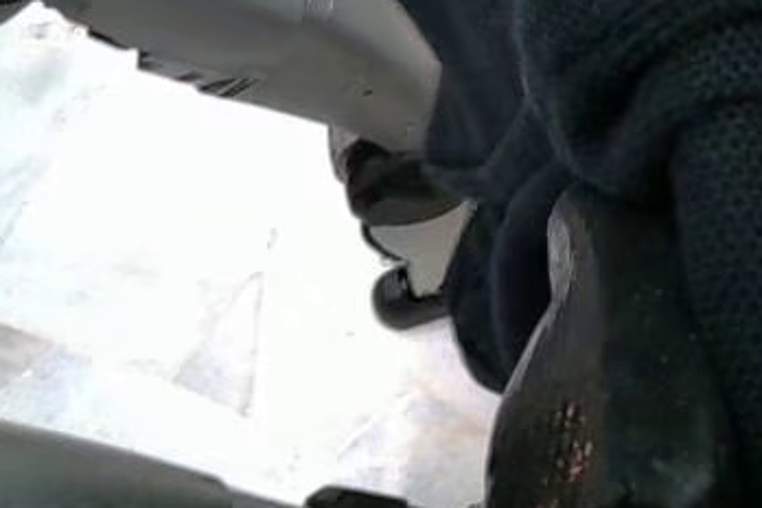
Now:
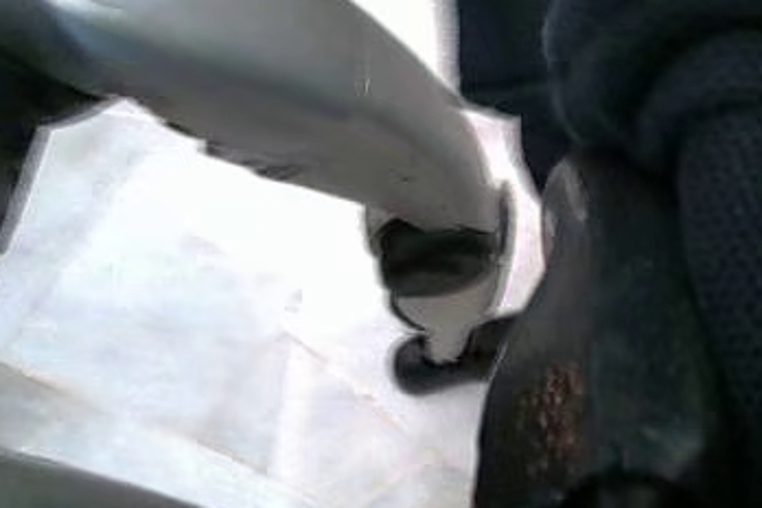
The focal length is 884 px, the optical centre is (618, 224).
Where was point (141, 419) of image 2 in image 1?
[115, 362]
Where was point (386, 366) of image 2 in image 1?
[367, 301]
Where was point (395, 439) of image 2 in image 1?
[378, 374]
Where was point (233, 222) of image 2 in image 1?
[200, 156]
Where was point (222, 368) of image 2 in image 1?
[196, 308]
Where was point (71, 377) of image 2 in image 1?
[39, 322]
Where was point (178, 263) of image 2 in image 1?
[145, 201]
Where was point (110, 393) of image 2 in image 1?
[81, 336]
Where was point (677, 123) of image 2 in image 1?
on the gripper
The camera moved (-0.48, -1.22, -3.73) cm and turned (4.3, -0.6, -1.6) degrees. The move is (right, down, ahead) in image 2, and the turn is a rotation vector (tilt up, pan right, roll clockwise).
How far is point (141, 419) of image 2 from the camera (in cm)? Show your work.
Match in image 1: (115, 362)
Lens distortion: small
Corrected for the turn = (115, 362) rotated by (-4.3, 0.6, 1.6) degrees = (116, 416)
Parallax in x = 116 - 141 = -25 px
Pixels from centre = 116 - 618 = -502 px
Depth = (focal length * move right - pixels from centre * move ahead) / parallax = (884 * (-0.48) - (-502) * (-3.73)) / (-25) = (-424.32 - 1872.46) / (-25) = -2296.78 / (-25) = 91.9 cm
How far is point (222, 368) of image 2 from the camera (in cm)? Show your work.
Match in image 1: (196, 308)
Lens distortion: small
Corrected for the turn = (196, 308) rotated by (-4.3, 0.6, 1.6) degrees = (200, 363)
Parallax in x = 200 - 222 = -22 px
Pixels from centre = 200 - 618 = -418 px
Depth = (focal length * move right - pixels from centre * move ahead) / parallax = (884 * (-0.48) - (-418) * (-3.73)) / (-22) = (-424.32 - 1559.14) / (-22) = -1983.46 / (-22) = 90.2 cm
